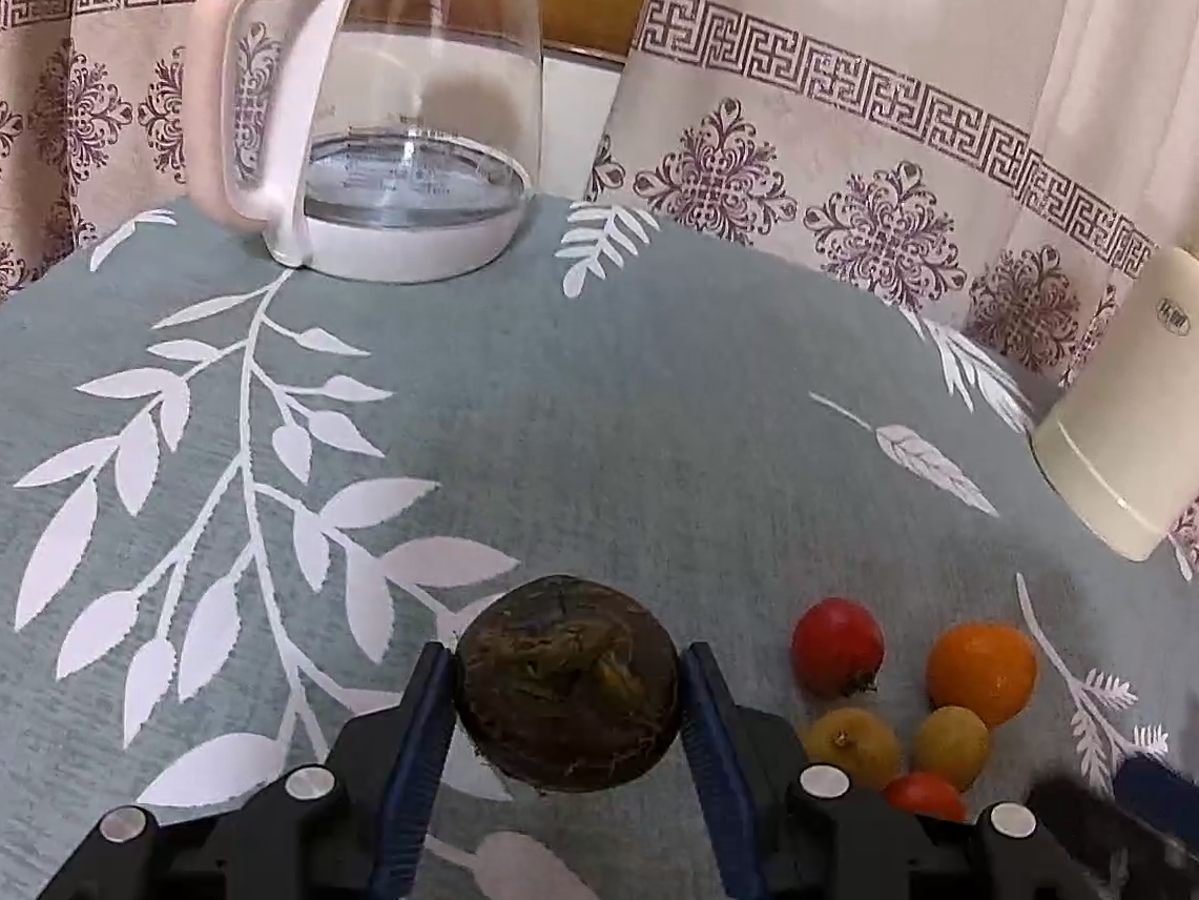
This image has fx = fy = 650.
> To widen the gap between the dark brown fruit at column 565, row 672 and the smaller orange at column 979, row 667 by moving only the smaller orange at column 979, row 667, should it be shoved left or right in the image?
right
> Which way should the camera turn, right or left, for the smaller orange at column 979, row 667 to still be visible after whatever is at the centre of the current view has left the frame?
right
